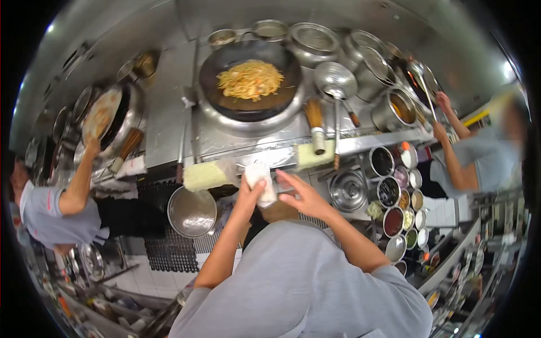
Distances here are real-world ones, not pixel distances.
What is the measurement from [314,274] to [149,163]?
857 millimetres

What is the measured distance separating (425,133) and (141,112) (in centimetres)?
190.3

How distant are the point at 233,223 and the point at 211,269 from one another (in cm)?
14.3

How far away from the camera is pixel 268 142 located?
0.826 meters

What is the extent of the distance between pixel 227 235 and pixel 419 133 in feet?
4.131

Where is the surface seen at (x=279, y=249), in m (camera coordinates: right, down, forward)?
(0.014, 0.173, 0.343)

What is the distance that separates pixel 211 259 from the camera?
0.384m

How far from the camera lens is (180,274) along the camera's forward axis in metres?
1.335

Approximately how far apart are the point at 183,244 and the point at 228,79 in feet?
4.922

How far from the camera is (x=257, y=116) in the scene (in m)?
0.692

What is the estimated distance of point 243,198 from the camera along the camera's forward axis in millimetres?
414

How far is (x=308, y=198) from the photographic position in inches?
15.83

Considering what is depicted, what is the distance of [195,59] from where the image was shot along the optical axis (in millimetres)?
857

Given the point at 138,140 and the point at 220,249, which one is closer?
the point at 220,249

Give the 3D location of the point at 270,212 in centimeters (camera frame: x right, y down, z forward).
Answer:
(-2.0, 36.8, 145.4)

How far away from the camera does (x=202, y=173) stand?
2.285 ft

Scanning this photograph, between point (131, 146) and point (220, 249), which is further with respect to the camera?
point (131, 146)

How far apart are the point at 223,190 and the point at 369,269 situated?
2.863ft

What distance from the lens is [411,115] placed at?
72.0cm

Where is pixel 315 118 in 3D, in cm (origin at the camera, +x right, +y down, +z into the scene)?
(20.2, -24.3, 78.2)
